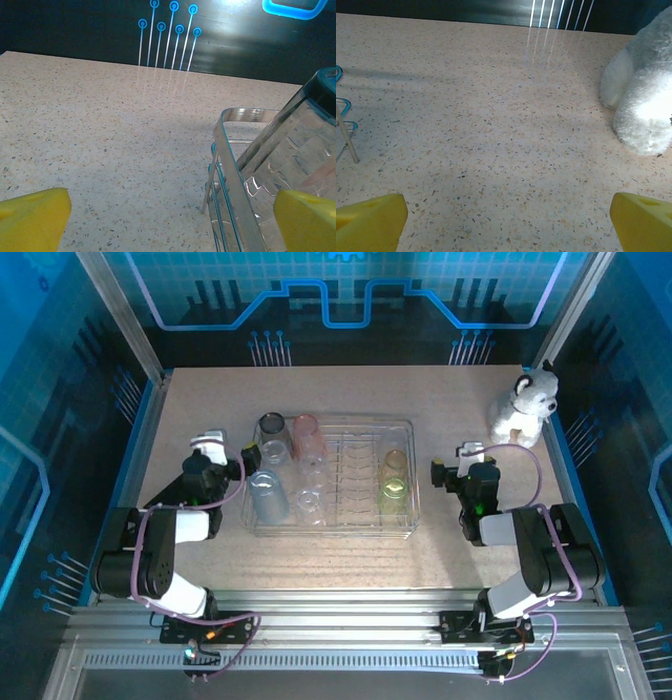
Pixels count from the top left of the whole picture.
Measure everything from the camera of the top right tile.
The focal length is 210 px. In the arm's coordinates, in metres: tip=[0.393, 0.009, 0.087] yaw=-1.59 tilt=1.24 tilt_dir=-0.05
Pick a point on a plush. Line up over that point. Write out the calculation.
Plush: pixel (645, 94)
Going straight down, the gripper lands at: (499, 249)
Error right in the image ≈ 0.133 m
Error up in the image ≈ 0.116 m
Image right, in the arm's axes = (cos(yaw), sin(yaw)) = (cos(-1.59), sin(-1.59)) = (-0.019, -1.000)
Image up, in the arm's axes = (-sin(yaw), cos(yaw)) = (1.000, -0.019)
Move = error right × image right + error up × image up = 0.133 × (-0.019, -1.000) + 0.116 × (1.000, -0.019) = (0.113, -0.135) m
New position = tip + move = (0.393, 0.009) + (0.113, -0.135) = (0.506, -0.126) m
Length of the move = √(0.113² + (-0.135)²) = 0.176 m
Lined up to begin with (within 0.02 m)? 0.176 ≥ 0.02, so no
